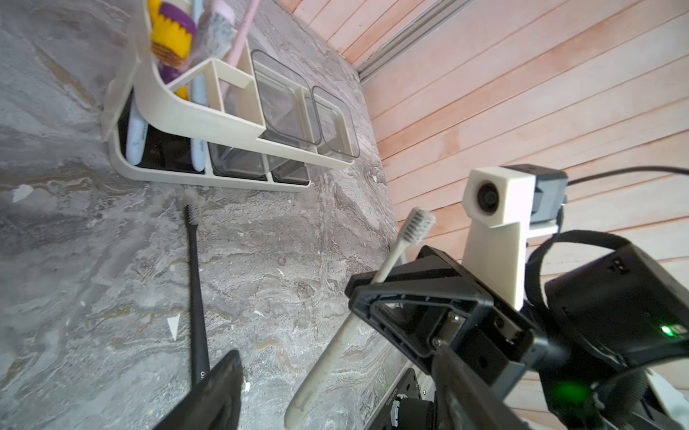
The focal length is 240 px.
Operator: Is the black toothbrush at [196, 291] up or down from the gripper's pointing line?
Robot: down
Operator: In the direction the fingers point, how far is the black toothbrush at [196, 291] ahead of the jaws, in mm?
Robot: roughly 109 mm
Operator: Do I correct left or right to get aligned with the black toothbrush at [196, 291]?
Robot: left
